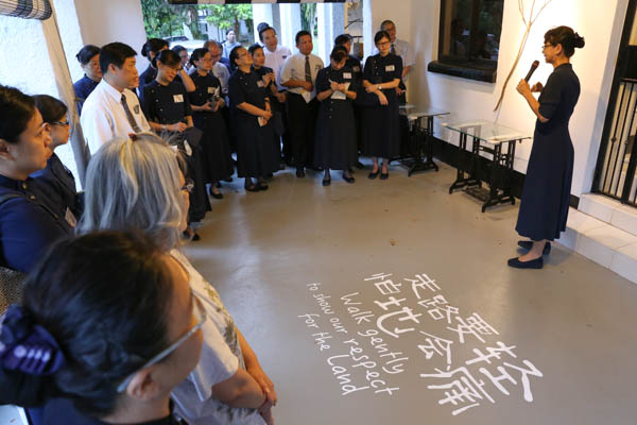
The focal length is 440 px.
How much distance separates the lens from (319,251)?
329 cm

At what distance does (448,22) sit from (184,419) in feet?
16.6

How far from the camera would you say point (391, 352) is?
2232 mm

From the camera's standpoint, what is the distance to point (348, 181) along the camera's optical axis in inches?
186

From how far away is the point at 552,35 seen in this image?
2.55 meters

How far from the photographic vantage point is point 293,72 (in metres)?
4.70

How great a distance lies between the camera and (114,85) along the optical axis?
2.48 metres

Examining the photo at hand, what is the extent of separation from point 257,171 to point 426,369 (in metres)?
2.93

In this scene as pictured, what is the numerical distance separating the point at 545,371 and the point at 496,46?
3.32 m

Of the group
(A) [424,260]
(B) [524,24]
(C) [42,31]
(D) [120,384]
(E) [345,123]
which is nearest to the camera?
(D) [120,384]

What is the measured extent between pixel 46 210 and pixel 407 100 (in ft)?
16.5

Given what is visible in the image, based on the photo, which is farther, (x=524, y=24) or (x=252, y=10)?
(x=252, y=10)

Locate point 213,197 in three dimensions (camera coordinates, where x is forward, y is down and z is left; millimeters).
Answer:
(4438, -157, 1063)

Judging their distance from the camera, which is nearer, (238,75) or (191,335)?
(191,335)

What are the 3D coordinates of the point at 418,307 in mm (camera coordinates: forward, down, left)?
(2576, 561, -592)

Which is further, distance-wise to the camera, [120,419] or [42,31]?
[42,31]

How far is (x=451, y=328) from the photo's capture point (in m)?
2.38

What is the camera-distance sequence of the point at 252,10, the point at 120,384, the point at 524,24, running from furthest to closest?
the point at 252,10 → the point at 524,24 → the point at 120,384

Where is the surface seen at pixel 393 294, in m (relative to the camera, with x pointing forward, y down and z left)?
(2.71, 0.51, -0.47)

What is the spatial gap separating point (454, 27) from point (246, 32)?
696 cm

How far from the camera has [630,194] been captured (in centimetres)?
310

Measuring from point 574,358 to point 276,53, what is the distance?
14.2 feet

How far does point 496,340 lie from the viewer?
7.48 feet
